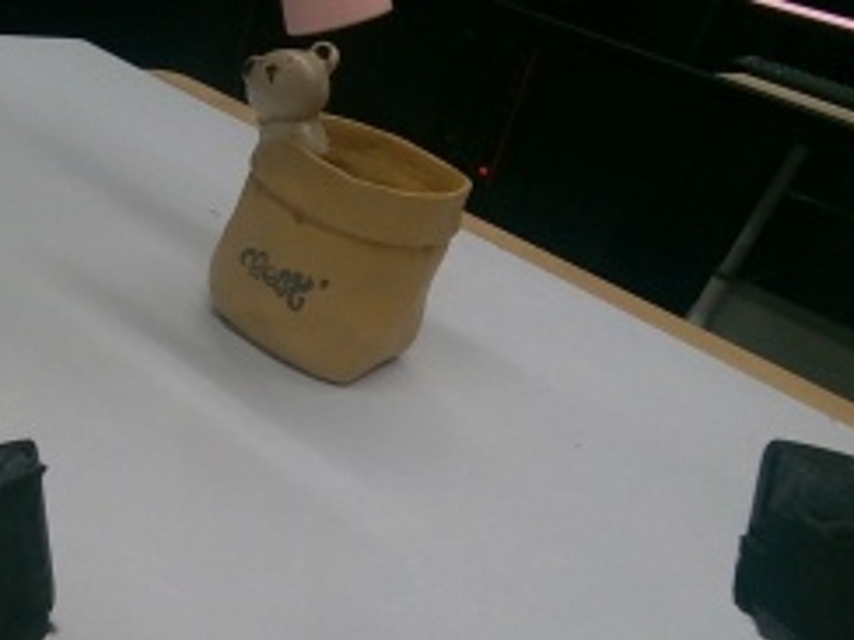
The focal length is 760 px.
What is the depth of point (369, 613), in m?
0.198
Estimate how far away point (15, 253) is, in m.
0.306
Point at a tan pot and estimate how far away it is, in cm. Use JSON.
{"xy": [344, 218], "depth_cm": 24.9}
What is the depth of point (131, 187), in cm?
39.3
